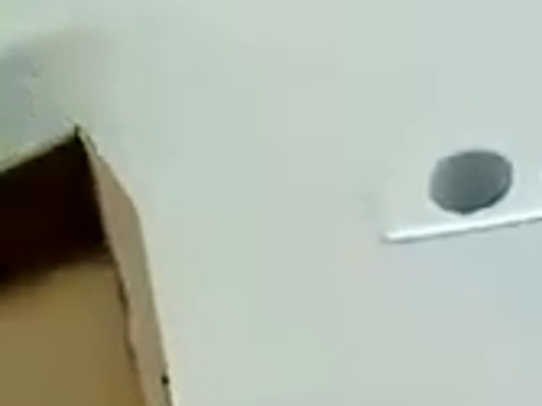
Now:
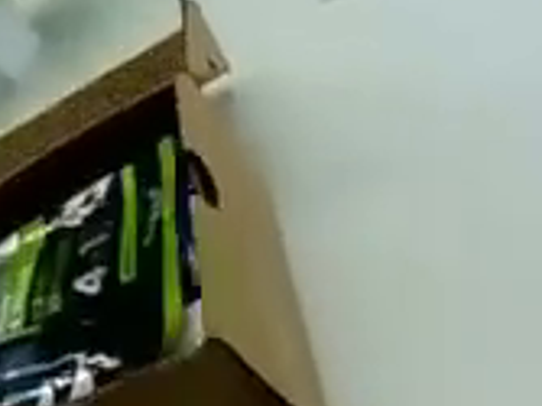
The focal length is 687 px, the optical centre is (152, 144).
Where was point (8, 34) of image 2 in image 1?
out of view
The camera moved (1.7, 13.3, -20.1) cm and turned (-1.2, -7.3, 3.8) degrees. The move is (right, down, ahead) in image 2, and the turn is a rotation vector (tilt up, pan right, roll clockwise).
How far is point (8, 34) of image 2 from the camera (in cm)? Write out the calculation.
Same point in image 1: out of view, so can't triangulate
Depth by eye ≈ 75.2 cm
